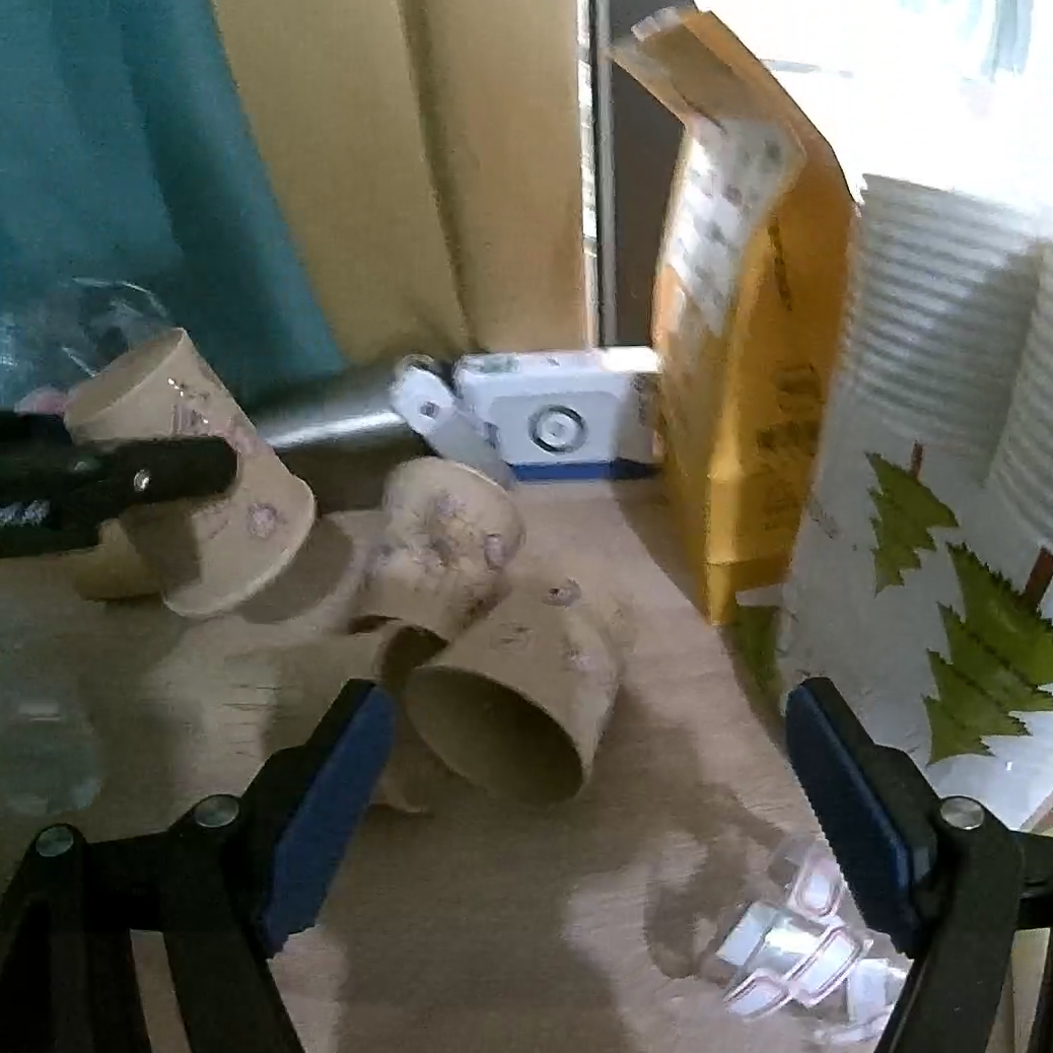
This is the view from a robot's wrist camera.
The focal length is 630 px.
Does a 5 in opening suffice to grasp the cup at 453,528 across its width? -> Yes
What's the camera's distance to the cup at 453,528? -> I'd estimate 25.9 cm.
